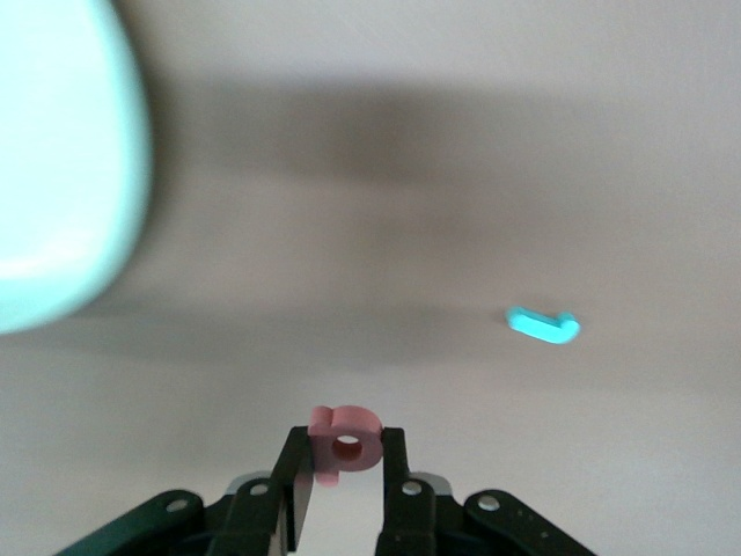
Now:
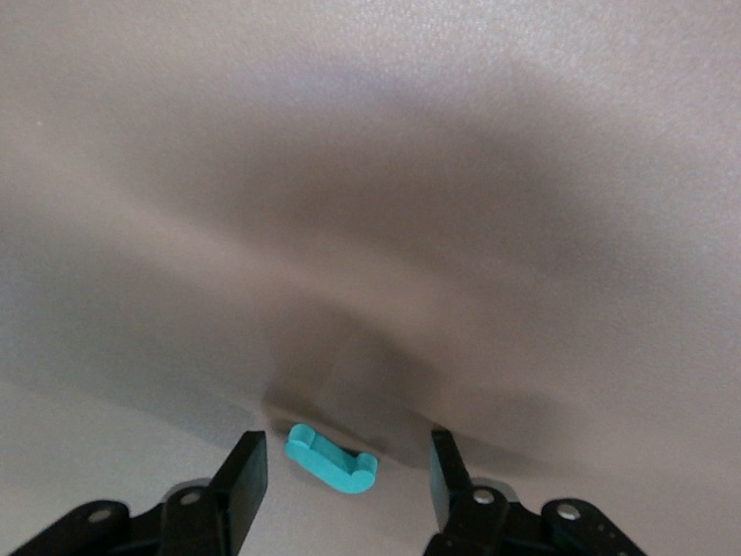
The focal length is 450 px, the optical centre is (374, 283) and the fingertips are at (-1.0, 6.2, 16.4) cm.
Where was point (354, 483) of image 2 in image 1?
[565, 331]
